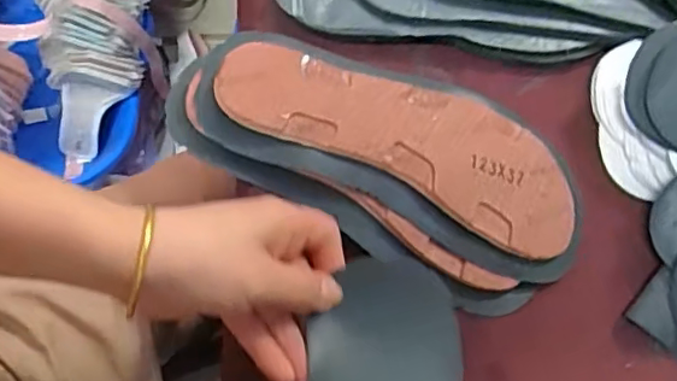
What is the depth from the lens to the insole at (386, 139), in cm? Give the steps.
Opposite edges: (224, 57), (575, 223)
True size across the line of sight ≈ 23.8 cm
Apparent size = √((575 − 224)² + (223 − 57)²) = 388 px
Focal length ≈ 670 px
Depth = focal length × true size / apparent size = 670 × 23.8 / 388 = 41.1 cm
